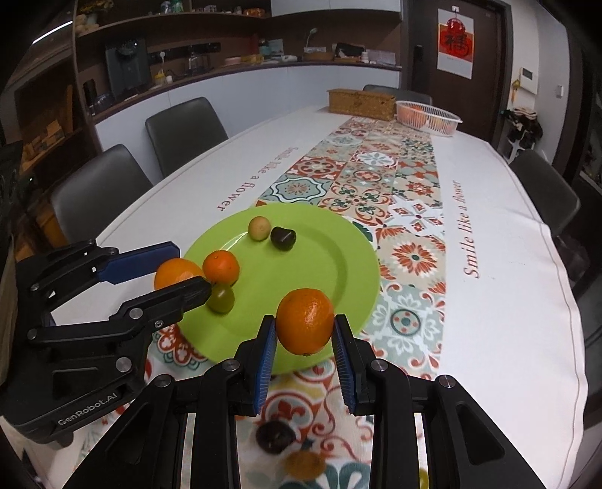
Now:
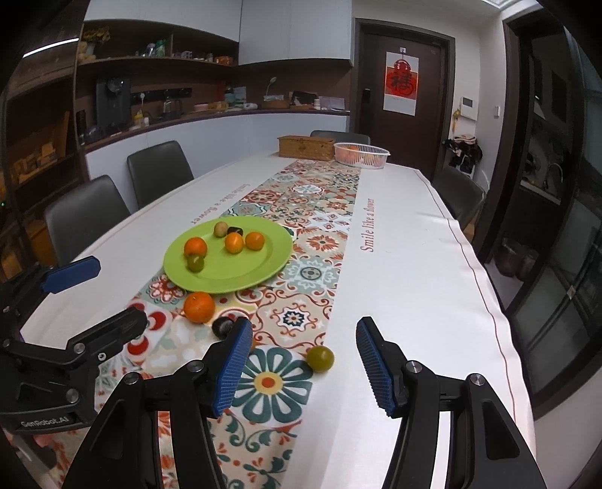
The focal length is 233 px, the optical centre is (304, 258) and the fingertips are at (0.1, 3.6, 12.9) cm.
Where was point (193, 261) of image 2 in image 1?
[218, 296]
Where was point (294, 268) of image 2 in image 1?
[380, 310]
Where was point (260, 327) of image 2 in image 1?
[330, 430]
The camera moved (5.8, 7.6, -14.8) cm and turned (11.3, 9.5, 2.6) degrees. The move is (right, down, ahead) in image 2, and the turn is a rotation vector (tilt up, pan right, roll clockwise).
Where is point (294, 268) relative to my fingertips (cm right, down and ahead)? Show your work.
Match in image 1: (380, 310)
Lens distortion: small
Without the rotation = (380, 310) rotated by (-11.3, -9.5, -2.6) degrees = (346, 355)
Parallax in y = 355 - 268 = 87 px
Pixels from centre = 355 - 258 = 97 px
Depth = (focal length * move down - pixels from centre * move ahead) / parallax = (233 * 7.6 - 97 * (-14.8)) / 87 = (1770.8 - (-1435.6)) / 87 = 3206.4 / 87 = 36.9 cm
Right of the camera ~ -1.7 cm
Down from the camera ~ 1.4 cm
Offset = (right, down, depth) - fingertips = (-1.7, 1.4, 36.9) - (0.1, 3.6, 12.9) = (-1.8, -2.2, 24.0) cm
Between the fingers? no
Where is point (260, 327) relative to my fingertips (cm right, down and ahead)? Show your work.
Match in image 1: (330, 430)
Lens distortion: too large to triangulate
Depth by eye ~ 26.6 cm
Right of the camera ~ -5.3 cm
Down from the camera ~ 8.2 cm
Offset = (right, down, depth) - fingertips = (-5.3, 8.2, 26.6) - (0.1, 3.6, 12.9) = (-5.4, 4.6, 13.7) cm
Between the fingers? no
